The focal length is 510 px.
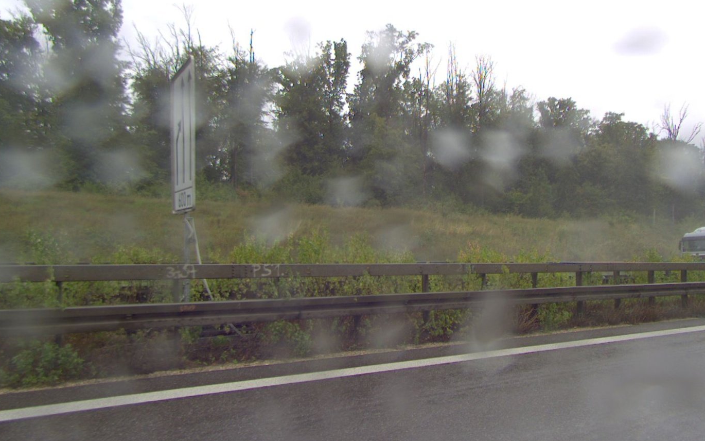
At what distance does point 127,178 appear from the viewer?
1834 inches

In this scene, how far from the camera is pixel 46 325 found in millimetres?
5581

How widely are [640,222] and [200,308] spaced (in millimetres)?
68620

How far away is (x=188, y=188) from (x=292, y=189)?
44.4 m

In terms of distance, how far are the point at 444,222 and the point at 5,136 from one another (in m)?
36.7

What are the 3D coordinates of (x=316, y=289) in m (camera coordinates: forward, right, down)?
(7.61, -0.54, 1.00)

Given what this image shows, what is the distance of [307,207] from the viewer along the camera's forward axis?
40.9 metres

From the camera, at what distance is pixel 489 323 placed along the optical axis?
8405 millimetres

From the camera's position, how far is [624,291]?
10655 mm

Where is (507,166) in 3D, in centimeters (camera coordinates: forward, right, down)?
(7818, 2410, -795)

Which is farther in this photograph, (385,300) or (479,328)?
(479,328)

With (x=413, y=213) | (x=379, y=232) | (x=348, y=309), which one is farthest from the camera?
(x=413, y=213)

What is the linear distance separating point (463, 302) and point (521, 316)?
1.50 meters

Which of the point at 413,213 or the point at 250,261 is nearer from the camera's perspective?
the point at 250,261

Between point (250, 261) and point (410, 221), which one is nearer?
point (250, 261)

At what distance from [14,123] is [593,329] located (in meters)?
47.5

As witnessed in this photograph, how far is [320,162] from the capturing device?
76115mm

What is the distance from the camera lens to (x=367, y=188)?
58.5 m

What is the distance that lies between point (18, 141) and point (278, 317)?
153 ft

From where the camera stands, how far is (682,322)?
9661mm

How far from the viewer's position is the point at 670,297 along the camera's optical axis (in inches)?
511

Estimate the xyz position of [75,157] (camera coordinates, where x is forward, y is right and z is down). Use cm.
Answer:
(4460, -2379, -517)

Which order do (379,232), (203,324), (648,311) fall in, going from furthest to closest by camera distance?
1. (379,232)
2. (648,311)
3. (203,324)
